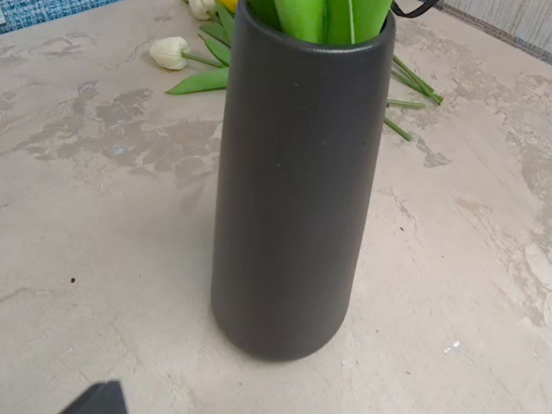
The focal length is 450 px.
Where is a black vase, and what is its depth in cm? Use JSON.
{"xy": [304, 92], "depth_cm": 17.9}
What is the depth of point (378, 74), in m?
0.189
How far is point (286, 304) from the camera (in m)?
0.256
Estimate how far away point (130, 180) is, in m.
0.393
